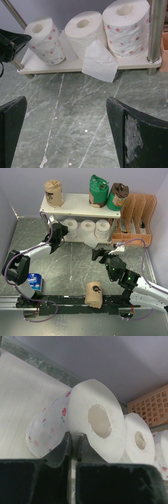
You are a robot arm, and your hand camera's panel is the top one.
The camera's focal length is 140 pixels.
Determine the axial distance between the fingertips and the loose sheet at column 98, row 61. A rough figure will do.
0.21 m

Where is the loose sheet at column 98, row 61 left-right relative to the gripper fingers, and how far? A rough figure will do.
right: 0.08 m

